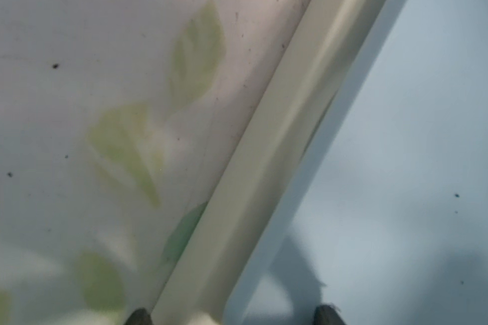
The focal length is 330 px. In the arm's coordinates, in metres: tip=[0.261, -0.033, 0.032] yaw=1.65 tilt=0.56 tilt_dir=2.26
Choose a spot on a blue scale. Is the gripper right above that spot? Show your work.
Blue scale: at (411, 165)
Where the gripper would land: (232, 312)
Offset right in the picture ≈ 0.057 m
Offset up in the picture ≈ 0.036 m
Picture right, in the arm's axes = (cos(yaw), sin(yaw)) = (cos(1.65), sin(1.65)) = (-0.079, 0.997)
Picture up, in the arm's axes = (-sin(yaw), cos(yaw)) = (-0.997, -0.079)
Move = offset right × picture right + offset up × picture up = 0.057 × (-0.079, 0.997) + 0.036 × (-0.997, -0.079) = (-0.040, 0.054) m
Target = tip + move = (0.261, -0.033) + (-0.040, 0.054) = (0.221, 0.021) m
Distance to move = √((-0.040)² + 0.054²) = 0.067 m
Lined up (within 0.02 m)? 0.067 ≥ 0.02, so no
